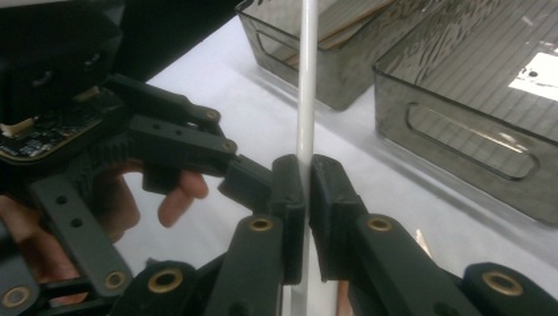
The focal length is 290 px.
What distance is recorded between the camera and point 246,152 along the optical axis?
0.302m

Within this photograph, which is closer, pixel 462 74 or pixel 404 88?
pixel 404 88

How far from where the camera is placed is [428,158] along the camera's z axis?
0.235 metres

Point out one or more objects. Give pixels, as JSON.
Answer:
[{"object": "long white chopstick", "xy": [305, 79]}]

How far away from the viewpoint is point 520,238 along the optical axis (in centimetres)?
19.2

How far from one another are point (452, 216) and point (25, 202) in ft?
0.811

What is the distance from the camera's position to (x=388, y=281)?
0.052 metres

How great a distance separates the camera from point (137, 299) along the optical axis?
0.163 ft

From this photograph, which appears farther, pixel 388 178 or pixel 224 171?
pixel 388 178

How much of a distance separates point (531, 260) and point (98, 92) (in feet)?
0.883

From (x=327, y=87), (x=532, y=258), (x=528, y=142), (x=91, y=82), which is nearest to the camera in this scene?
(x=91, y=82)

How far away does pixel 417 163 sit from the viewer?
24.2 centimetres

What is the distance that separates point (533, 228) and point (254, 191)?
0.198 metres

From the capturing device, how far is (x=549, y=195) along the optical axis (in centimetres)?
17.0

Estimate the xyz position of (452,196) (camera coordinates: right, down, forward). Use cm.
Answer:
(13.4, 3.0, 22.0)

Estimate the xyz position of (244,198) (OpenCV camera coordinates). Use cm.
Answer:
(-1.7, 2.0, 14.1)

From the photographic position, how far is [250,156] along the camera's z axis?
299mm

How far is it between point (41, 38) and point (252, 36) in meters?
0.261
